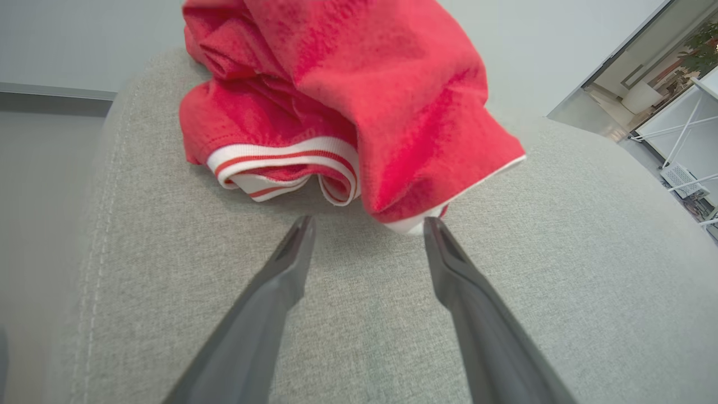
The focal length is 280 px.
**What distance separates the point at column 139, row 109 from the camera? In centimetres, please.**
21.1 cm

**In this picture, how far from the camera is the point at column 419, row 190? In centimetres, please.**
10.7 cm

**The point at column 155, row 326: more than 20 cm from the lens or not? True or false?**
False

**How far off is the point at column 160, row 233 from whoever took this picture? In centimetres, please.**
15.2 cm

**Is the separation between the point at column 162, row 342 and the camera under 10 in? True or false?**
True

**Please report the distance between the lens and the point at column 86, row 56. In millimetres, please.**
460 mm

